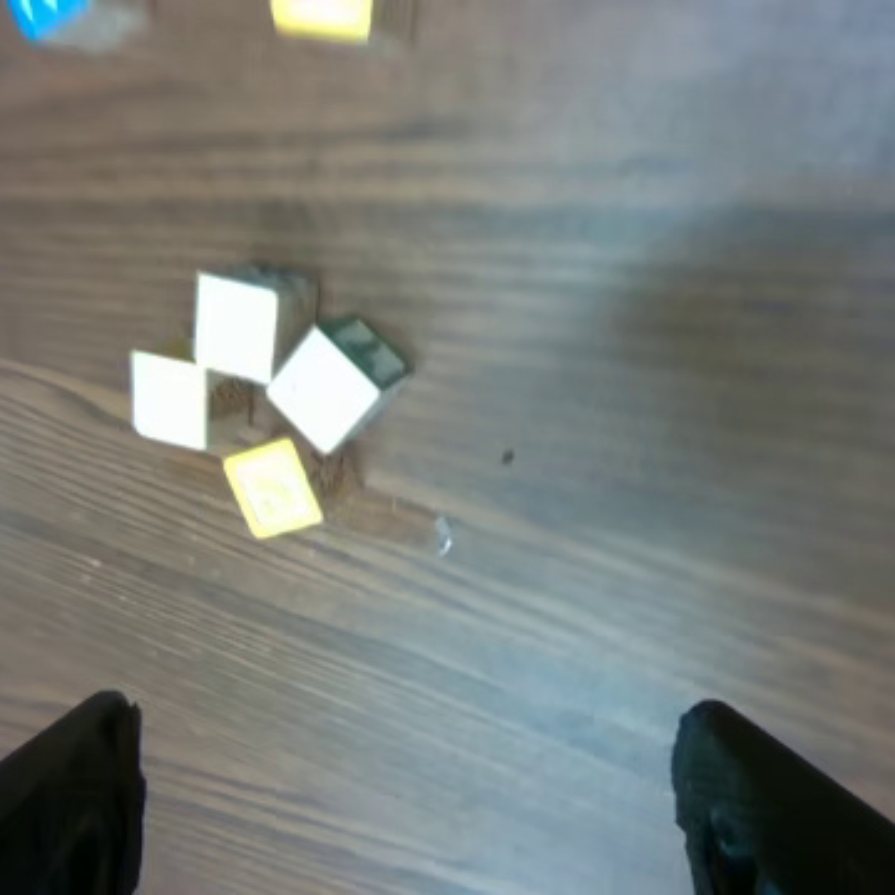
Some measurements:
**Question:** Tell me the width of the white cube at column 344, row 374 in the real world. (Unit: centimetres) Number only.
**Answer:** 4.0

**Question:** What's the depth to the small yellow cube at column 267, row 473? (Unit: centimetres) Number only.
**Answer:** 27.3

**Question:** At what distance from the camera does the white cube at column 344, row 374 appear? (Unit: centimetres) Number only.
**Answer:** 25.1

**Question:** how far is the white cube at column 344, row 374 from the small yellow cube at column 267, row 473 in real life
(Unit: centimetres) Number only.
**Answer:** 4.8

